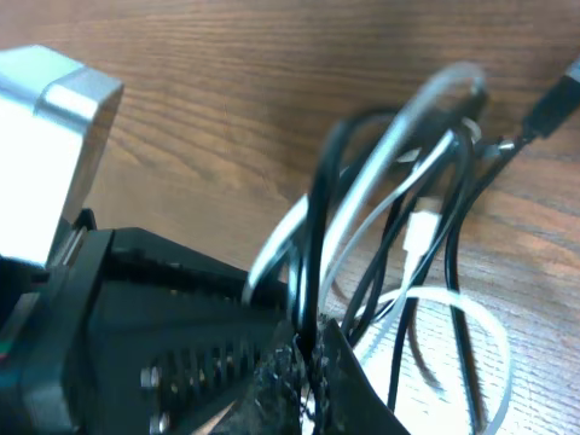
> how much behind point (x=173, y=320) is point (x=419, y=291)
Roughly 97mm
> Is point (x=463, y=323) further back in the scene than point (x=163, y=81)?
No
> Point (x=372, y=99) — depth?
Roughly 238mm
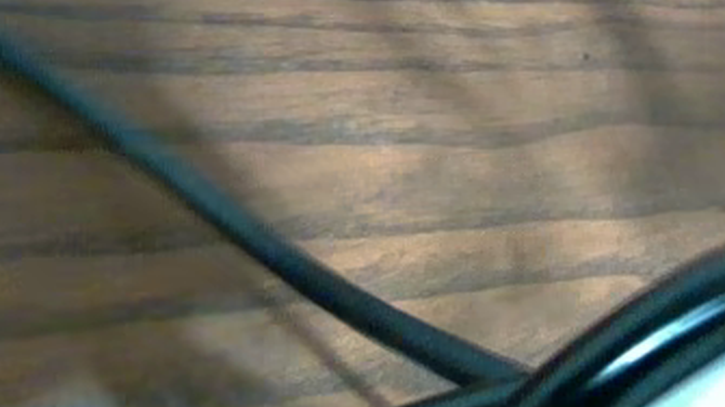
> how much behind point (x=721, y=349) is point (x=587, y=5)
Roughly 102mm
> Is point (x=104, y=202) further back in the scene than point (x=347, y=250)?
No
> Point (x=83, y=18) — depth?
Roughly 115mm
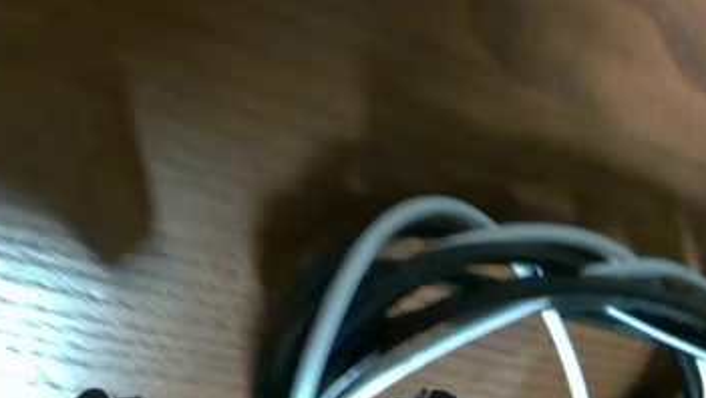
> how much behind point (x=115, y=131) is point (x=312, y=238)
Roughly 23mm
> Is point (x=381, y=220) further back in the scene than point (x=129, y=95)?
Yes
> Point (x=411, y=288) — depth?
Roughly 117mm
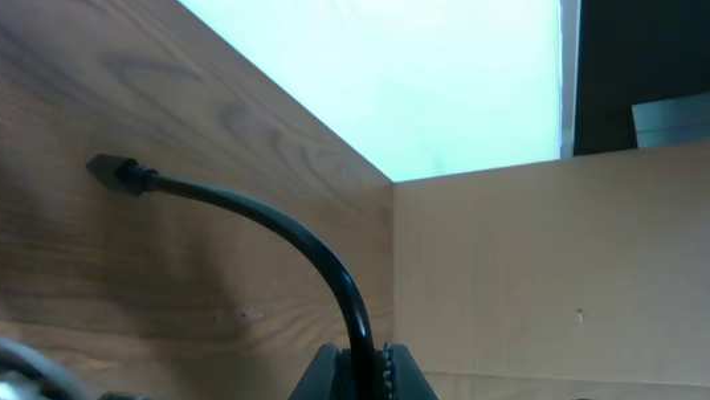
> Is point (x=40, y=256) further back in the scene than point (x=526, y=72)?
No
> Point (x=202, y=17) — depth?
Roughly 470mm
